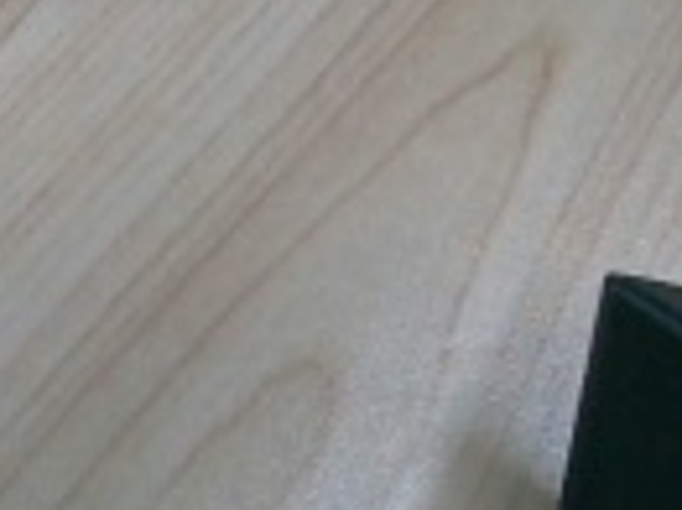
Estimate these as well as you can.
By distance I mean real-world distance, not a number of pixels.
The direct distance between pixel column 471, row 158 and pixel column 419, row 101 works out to 0.9 centimetres.
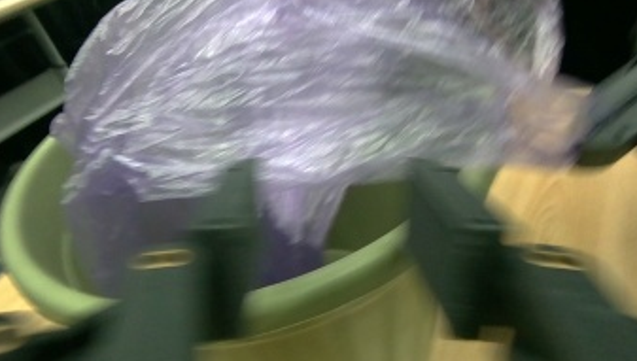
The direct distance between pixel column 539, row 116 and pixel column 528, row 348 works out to 11.6 centimetres.
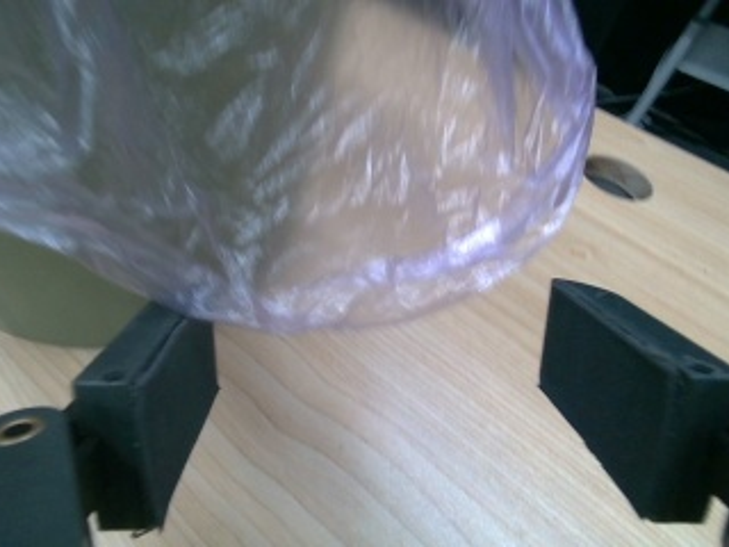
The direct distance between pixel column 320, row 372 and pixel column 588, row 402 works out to 12.8 centimetres.
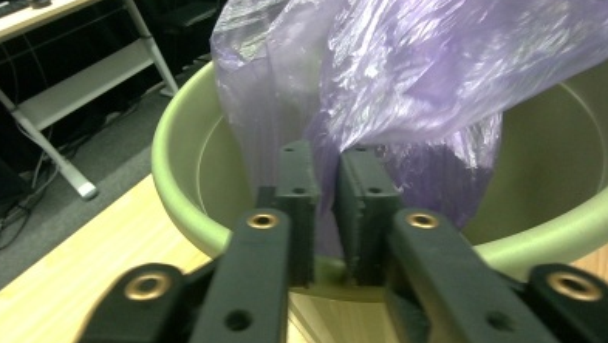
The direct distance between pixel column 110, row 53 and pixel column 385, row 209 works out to 218.5 centimetres.
